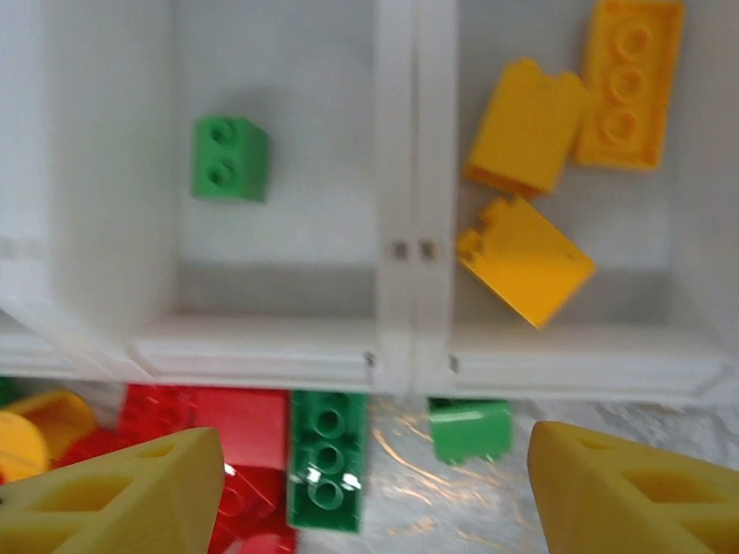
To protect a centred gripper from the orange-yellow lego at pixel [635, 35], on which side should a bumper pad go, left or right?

right

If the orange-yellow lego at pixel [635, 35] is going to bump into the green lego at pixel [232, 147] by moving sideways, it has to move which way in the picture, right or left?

left

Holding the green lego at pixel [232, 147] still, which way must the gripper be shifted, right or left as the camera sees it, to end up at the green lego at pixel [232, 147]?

left

